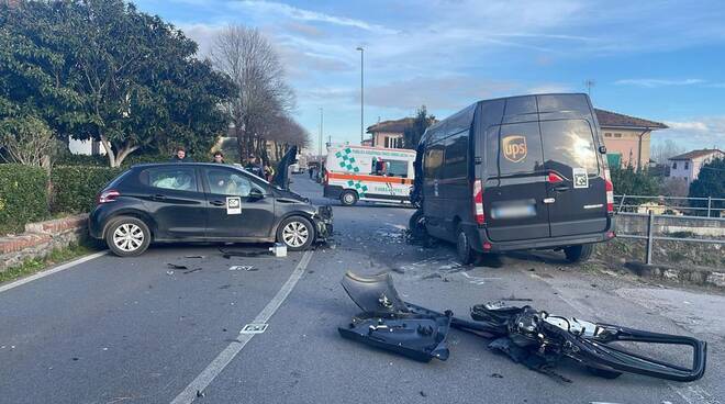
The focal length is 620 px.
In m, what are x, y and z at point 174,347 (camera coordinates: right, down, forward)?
(-1.69, 1.31, 5.55)

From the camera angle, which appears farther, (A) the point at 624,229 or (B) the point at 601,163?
(A) the point at 624,229

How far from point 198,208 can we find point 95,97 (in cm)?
1432

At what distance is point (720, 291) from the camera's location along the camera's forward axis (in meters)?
9.35

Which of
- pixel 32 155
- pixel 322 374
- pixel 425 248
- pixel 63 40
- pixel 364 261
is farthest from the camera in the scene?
pixel 63 40

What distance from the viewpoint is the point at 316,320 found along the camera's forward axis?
654 centimetres

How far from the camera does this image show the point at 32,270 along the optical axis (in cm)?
905

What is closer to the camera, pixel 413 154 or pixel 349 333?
pixel 349 333

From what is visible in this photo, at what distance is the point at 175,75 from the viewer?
2495 cm

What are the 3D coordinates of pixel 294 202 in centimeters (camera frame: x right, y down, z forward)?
(-124, 1, 1135)

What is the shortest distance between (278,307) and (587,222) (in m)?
4.89

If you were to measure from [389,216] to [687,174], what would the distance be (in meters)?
50.0

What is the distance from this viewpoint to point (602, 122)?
52.2 m

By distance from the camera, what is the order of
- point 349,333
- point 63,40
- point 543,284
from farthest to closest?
point 63,40, point 543,284, point 349,333

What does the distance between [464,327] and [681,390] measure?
199 cm

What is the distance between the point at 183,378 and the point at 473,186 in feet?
18.0

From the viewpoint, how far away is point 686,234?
17516 millimetres

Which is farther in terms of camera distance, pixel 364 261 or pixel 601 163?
pixel 364 261

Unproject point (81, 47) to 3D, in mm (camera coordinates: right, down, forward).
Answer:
(-9948, -5470, 21906)

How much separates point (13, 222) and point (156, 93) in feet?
48.5

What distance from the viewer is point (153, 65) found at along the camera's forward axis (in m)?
24.2

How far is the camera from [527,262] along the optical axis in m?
10.6

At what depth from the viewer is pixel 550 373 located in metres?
4.98
